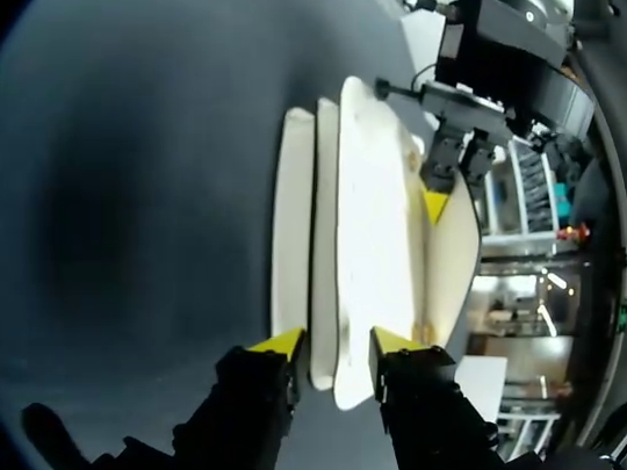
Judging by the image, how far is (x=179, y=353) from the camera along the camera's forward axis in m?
0.104

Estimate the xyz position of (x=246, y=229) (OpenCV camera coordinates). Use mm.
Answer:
(-39, -3, 142)

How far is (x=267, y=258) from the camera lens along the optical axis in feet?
0.496

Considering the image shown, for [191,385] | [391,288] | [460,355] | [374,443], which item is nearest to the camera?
[191,385]

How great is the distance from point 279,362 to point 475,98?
0.550 ft

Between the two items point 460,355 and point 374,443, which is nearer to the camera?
point 374,443

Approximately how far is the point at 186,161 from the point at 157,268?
57mm

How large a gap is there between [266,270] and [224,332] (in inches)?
1.81

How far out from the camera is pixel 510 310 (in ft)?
9.054

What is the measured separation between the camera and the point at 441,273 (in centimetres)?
17.2

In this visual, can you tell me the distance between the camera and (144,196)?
0.100 m

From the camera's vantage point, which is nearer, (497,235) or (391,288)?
(391,288)

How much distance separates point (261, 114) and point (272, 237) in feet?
0.277

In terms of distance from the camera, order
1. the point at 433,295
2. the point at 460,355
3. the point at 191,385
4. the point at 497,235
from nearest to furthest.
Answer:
the point at 191,385 → the point at 433,295 → the point at 460,355 → the point at 497,235

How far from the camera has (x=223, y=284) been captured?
0.129 meters

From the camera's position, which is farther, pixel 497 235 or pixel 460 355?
pixel 497 235

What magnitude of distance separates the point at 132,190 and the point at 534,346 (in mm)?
4371

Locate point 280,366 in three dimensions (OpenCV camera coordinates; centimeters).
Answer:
(-1.2, 4.6, 7.8)

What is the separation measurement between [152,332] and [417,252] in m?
0.187

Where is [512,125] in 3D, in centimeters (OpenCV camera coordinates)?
(9.9, -5.7, 8.5)

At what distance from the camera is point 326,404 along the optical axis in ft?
0.571

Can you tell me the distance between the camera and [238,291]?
0.135 metres

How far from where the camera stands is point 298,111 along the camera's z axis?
0.561 ft
